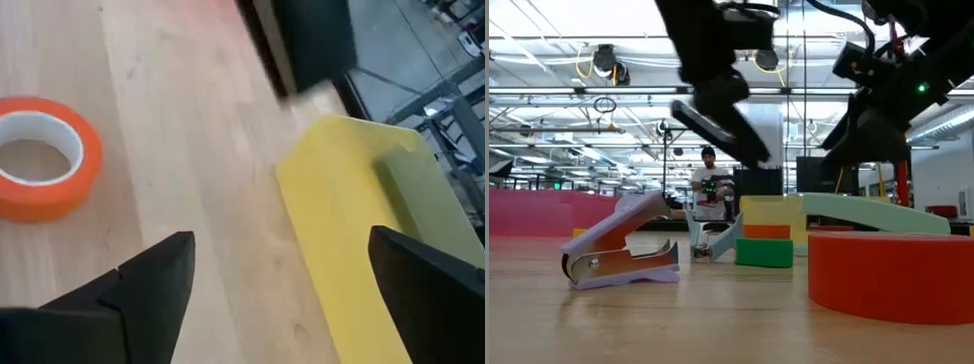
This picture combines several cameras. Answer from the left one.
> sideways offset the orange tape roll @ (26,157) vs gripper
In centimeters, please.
Roughly 13.4 centimeters to the left for the orange tape roll @ (26,157).
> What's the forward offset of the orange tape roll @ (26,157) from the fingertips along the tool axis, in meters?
It's 0.076 meters.
